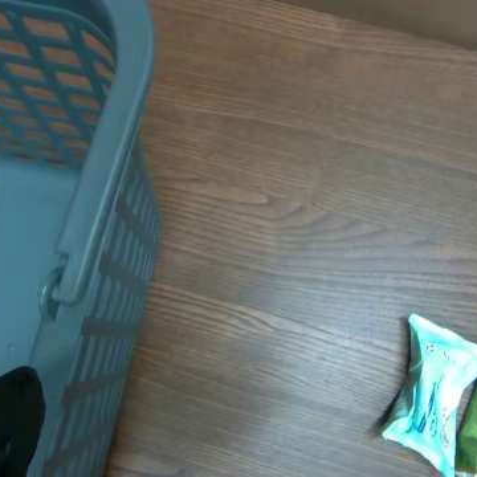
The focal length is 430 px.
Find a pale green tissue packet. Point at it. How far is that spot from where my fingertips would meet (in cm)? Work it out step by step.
Where the fingertips would meet: pixel (257, 392), depth ≈ 9.5 cm
Pale green tissue packet: pixel (449, 359), depth ≈ 40.5 cm
Ahead = object depth - fingertip depth = 40.5 - 9.5 = 31.0 cm
Right of the fingertips ≈ 17.9 cm
Down from the fingertips ≈ 7.9 cm
Total distance = √(ahead² + right² + down²) = √(31.0² + 17.9² + 7.9²) = 36.7 cm
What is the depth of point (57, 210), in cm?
43.9
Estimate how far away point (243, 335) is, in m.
0.44
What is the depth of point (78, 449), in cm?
28.0
